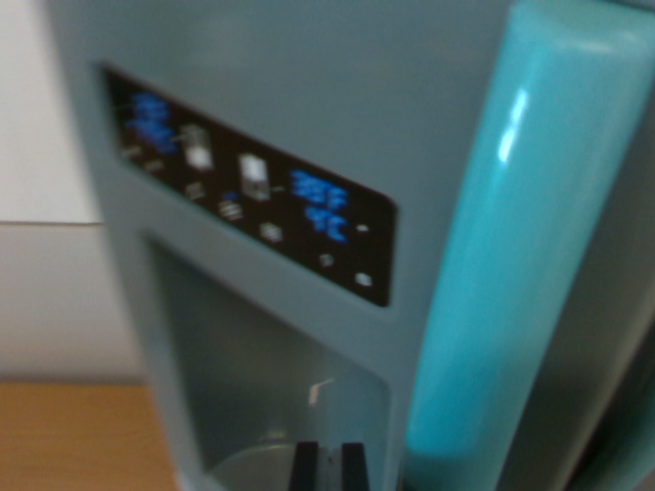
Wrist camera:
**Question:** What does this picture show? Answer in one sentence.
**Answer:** A blurry close-up of a grey appliance, apparently a fridge, with a dark control panel showing blue digits above a dispenser recess, and a glossy turquoise handle on the right.

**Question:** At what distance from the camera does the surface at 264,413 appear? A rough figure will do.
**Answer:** 30 centimetres

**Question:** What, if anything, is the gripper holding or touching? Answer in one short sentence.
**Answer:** The gripper doesn't appear to be holding anything.

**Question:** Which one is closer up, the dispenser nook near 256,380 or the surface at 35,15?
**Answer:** the dispenser nook near 256,380

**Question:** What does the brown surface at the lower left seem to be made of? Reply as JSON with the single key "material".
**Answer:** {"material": "wood"}

